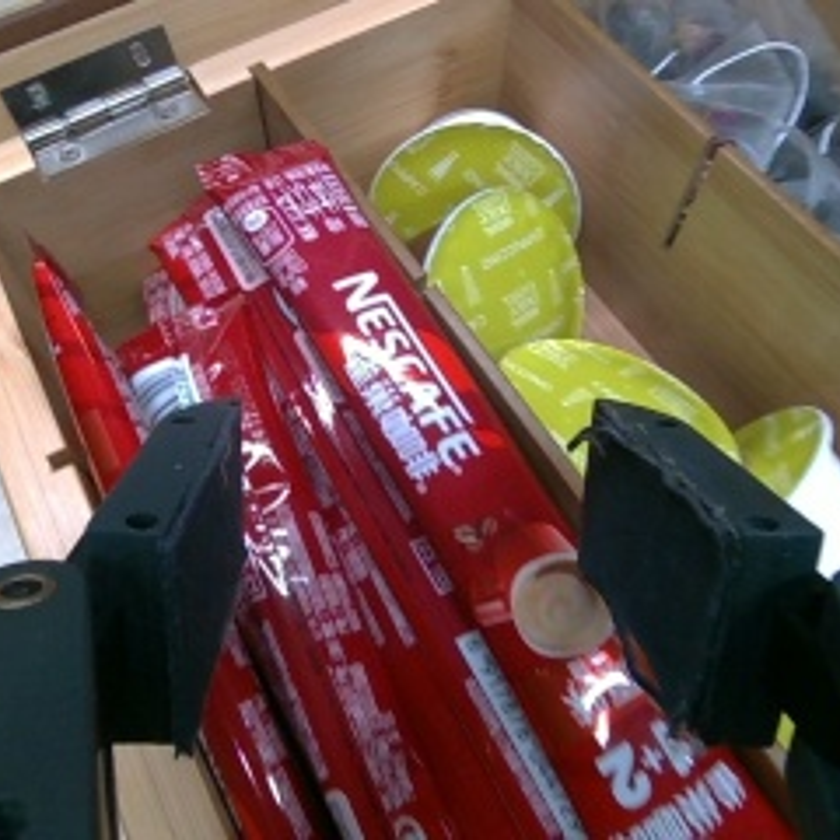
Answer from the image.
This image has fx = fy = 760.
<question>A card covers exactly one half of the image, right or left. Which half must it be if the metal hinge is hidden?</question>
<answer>Left</answer>
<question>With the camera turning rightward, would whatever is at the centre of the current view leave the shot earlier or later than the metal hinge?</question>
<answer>Later</answer>
